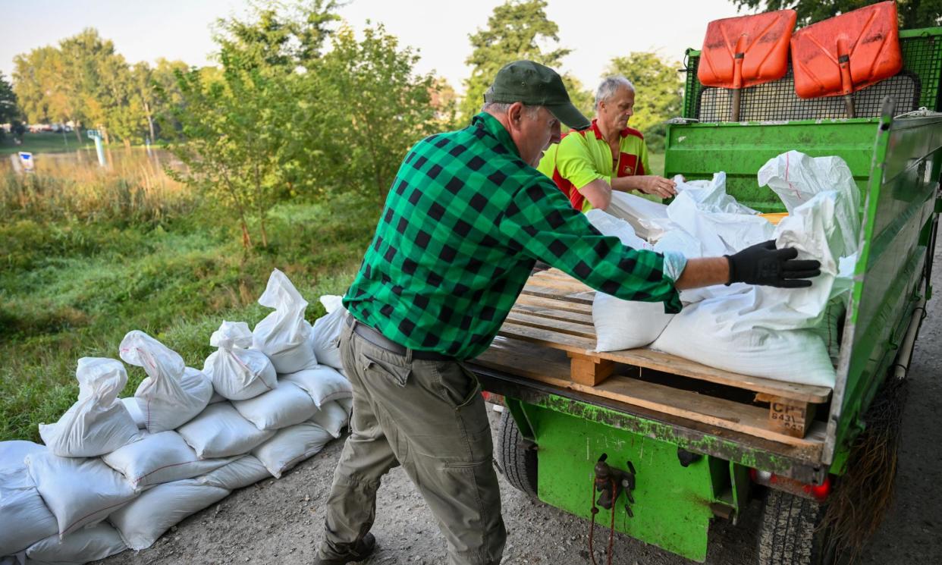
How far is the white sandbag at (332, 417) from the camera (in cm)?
388.1
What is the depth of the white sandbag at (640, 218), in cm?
311.7
